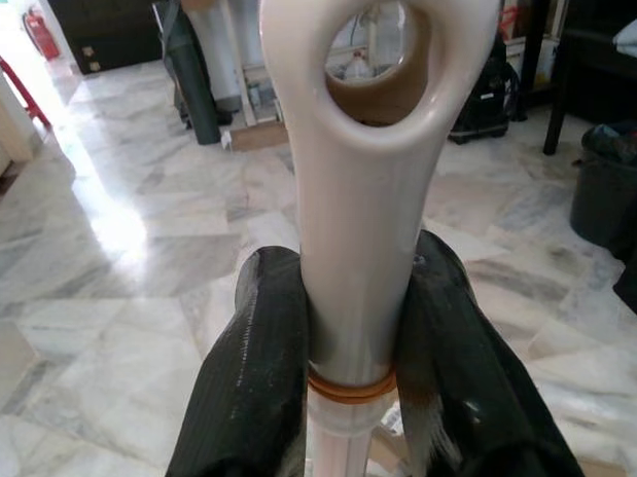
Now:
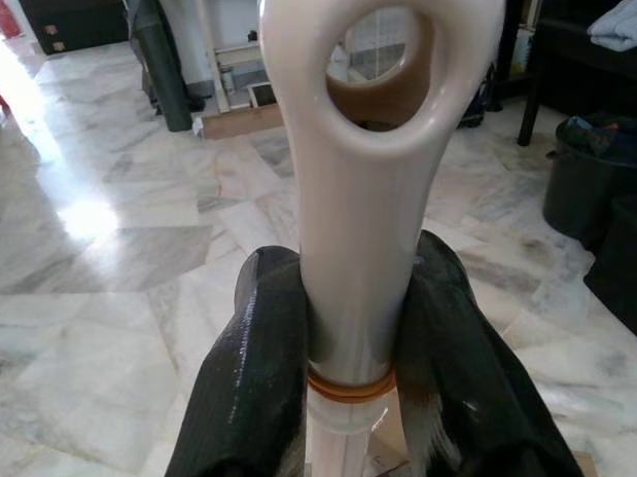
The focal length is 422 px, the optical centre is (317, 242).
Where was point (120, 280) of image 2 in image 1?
[154, 286]
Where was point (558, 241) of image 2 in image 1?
[586, 249]
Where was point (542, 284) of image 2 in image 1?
[570, 292]
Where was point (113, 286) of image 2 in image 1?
[147, 292]
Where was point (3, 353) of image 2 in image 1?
[46, 353]
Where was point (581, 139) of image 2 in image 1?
[608, 147]
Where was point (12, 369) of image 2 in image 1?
[55, 369]
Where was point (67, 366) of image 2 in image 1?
[105, 367]
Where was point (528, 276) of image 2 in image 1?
[555, 284]
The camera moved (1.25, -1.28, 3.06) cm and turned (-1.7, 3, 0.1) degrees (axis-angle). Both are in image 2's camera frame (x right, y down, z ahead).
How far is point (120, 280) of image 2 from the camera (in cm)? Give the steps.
In image 1: (154, 286)
Lens distortion: small
Without the rotation = (154, 286) rotated by (1.7, -3, -0.1) degrees = (129, 275)
Disparity in x = 129 - 120 = 9 px, too small to triangulate
Depth ≈ 125.2 cm
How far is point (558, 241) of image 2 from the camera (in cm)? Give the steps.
In image 1: (586, 249)
Lens distortion: small
Without the rotation = (586, 249) rotated by (1.7, -3, -0.1) degrees = (556, 236)
Disparity in y = 236 - 241 = -5 px, too small to triangulate
Depth ≈ 123.1 cm
